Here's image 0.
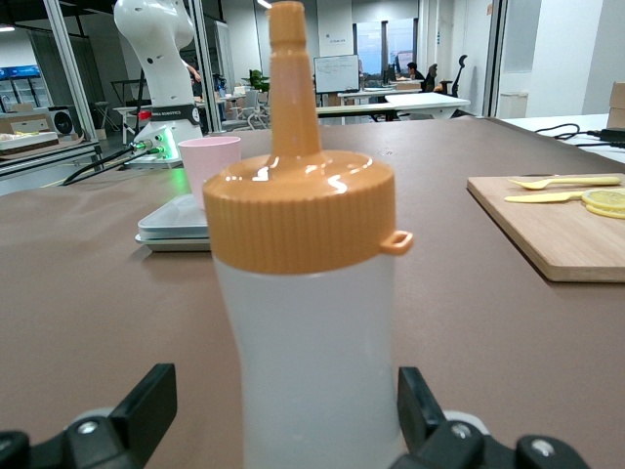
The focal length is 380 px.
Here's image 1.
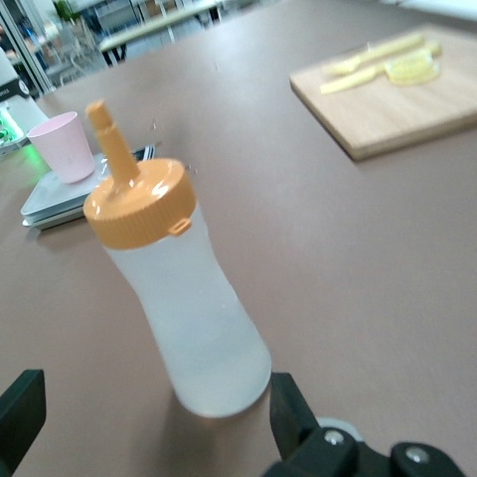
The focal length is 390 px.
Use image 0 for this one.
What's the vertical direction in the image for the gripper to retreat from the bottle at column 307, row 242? down
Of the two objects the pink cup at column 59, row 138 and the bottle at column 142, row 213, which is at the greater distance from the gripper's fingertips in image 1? pink cup
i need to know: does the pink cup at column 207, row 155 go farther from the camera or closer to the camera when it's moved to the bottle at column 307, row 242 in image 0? closer
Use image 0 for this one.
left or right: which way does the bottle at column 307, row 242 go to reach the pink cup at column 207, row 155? left
